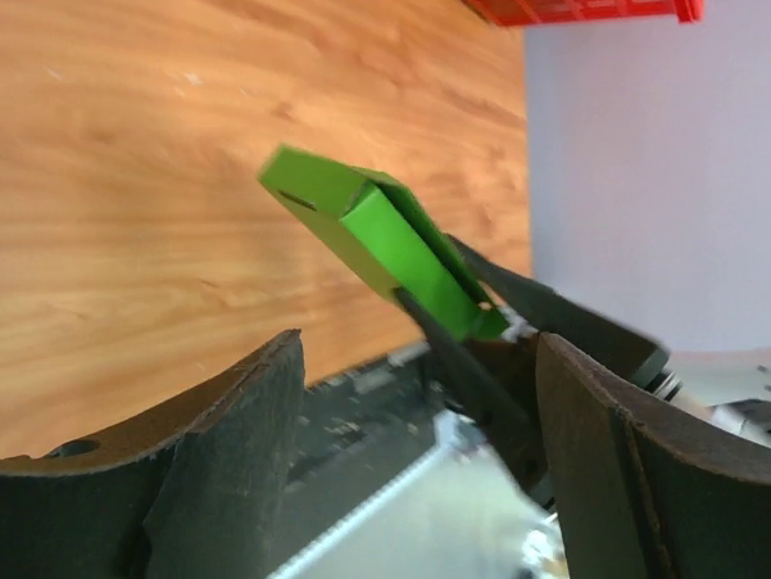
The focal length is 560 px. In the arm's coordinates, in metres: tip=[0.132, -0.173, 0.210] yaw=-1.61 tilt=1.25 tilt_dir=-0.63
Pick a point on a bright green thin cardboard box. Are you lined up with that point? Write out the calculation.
Bright green thin cardboard box: at (359, 209)
Spot straight below the gripper: (31, 312)
Offset right in the image ≈ 0.068 m
Offset up in the image ≈ 0.049 m
Image right, in the arm's axes = (cos(yaw), sin(yaw)) = (cos(-1.61), sin(-1.61)) = (-0.039, -0.999)
Image up, in the arm's axes = (-sin(yaw), cos(yaw)) = (0.999, -0.039)
Move = offset right * image right + offset up * image up = 0.068 * (-0.039, -0.999) + 0.049 * (0.999, -0.039) = (0.046, -0.070) m
Goal = tip + move = (0.132, -0.173) + (0.046, -0.070) = (0.178, -0.243) m
Length of the move = sqrt(0.046^2 + (-0.070)^2) = 0.084 m
Lined up (within 0.02 m)? 0.084 >= 0.02, so no
